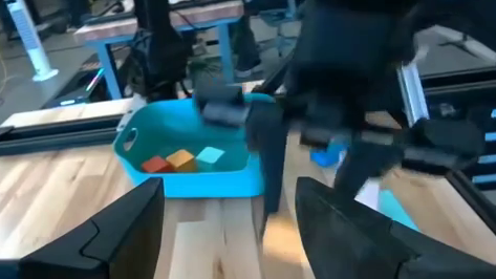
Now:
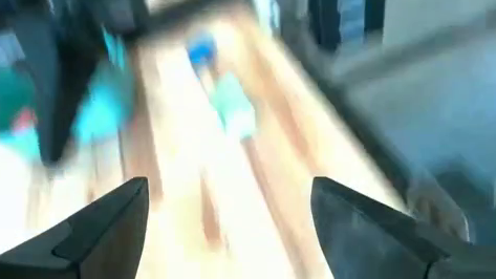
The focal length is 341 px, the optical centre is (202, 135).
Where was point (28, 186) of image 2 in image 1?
hidden
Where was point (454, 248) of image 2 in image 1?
on the gripper
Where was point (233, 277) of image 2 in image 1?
out of view
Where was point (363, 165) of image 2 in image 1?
out of view
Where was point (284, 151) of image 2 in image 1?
out of view
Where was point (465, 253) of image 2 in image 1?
on the gripper
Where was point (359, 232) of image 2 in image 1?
on the gripper
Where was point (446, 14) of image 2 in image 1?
out of view
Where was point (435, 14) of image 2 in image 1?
out of view
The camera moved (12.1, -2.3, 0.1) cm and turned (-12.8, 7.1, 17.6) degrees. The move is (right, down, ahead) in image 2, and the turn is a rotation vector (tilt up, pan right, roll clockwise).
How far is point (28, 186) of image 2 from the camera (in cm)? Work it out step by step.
Match in image 1: hidden, so can't triangulate
Depth: about 42.0 cm
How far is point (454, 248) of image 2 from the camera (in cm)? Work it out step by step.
Match in image 1: it moves with the camera, so can't triangulate
Depth: about 6.4 cm
